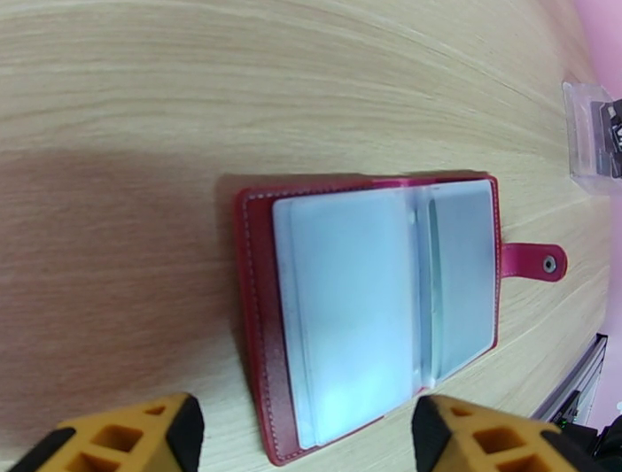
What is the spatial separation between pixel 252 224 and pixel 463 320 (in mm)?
117

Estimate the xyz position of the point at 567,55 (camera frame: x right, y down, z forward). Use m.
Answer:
(0.316, -0.218, 0.324)

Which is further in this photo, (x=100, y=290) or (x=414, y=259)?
(x=414, y=259)

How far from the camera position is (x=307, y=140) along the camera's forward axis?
0.13 meters

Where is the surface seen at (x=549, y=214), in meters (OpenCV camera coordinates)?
(0.197, -0.017, 0.258)

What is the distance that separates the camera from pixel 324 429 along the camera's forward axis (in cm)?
12.9

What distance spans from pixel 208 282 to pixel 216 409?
4.5 centimetres

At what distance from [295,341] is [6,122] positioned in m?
0.12

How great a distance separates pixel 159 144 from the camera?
10.3 cm

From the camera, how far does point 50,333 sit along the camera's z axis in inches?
3.38

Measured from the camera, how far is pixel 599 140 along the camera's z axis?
273 millimetres

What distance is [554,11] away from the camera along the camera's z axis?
0.32 m

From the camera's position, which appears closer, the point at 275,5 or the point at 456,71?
the point at 275,5

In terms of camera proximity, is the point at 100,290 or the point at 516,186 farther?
the point at 516,186

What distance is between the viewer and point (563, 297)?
291 mm

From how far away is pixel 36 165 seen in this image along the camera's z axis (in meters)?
0.08

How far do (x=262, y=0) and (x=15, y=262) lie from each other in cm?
12.3
